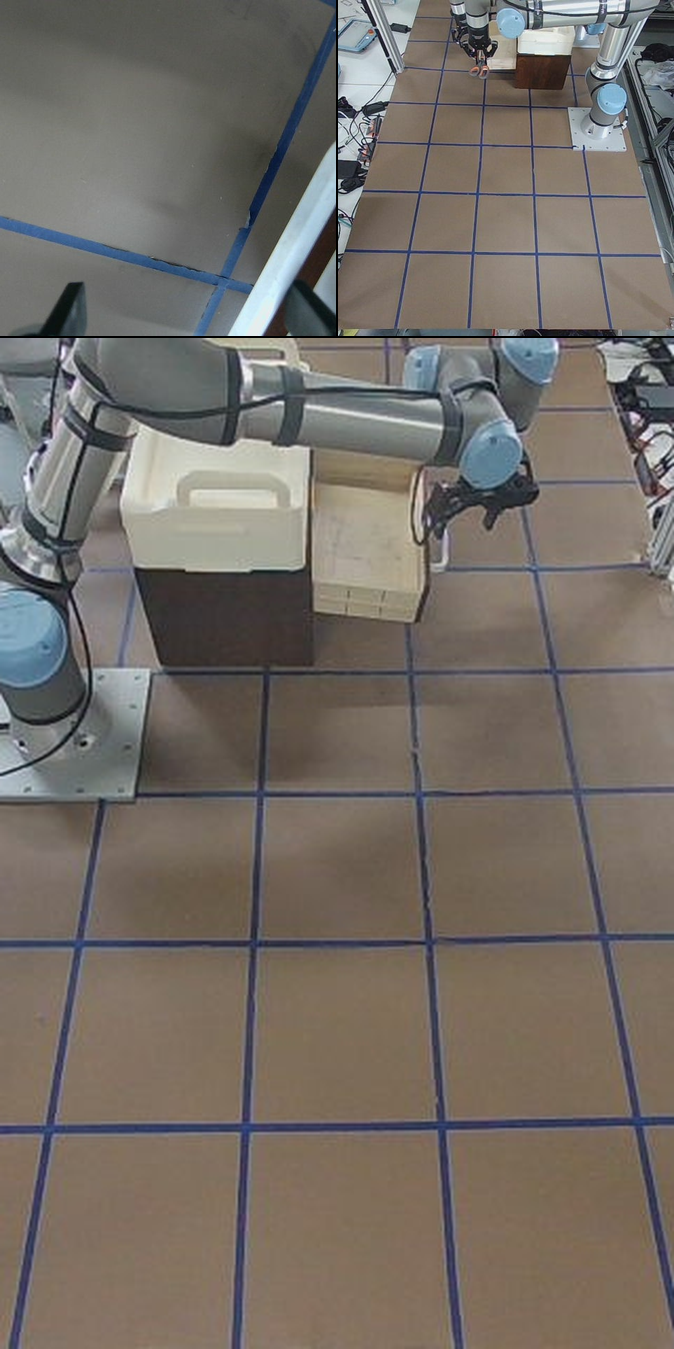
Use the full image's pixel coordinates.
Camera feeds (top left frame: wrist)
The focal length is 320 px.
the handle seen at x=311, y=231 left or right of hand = right
